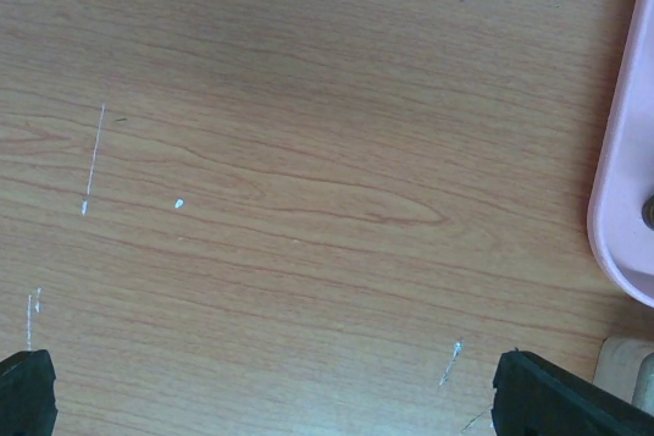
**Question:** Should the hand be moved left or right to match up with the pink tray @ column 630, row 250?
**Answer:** right

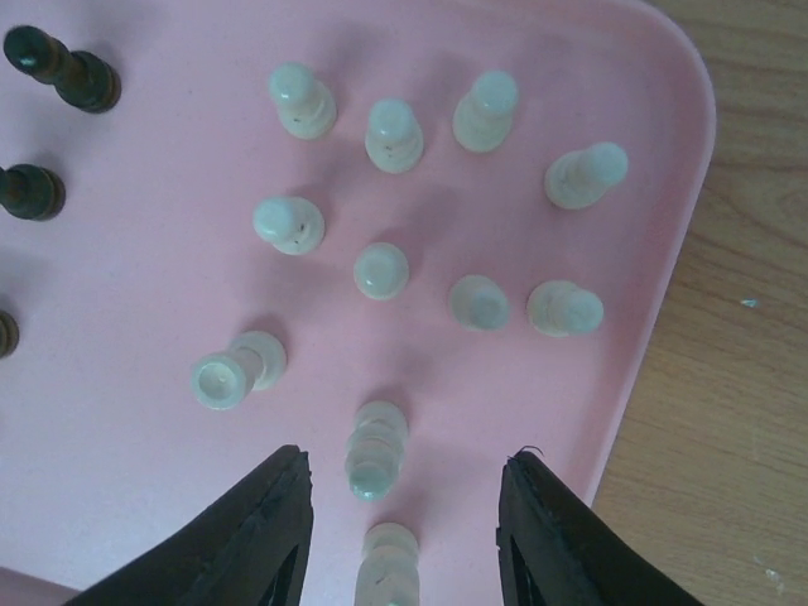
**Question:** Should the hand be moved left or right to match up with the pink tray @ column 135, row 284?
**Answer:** left

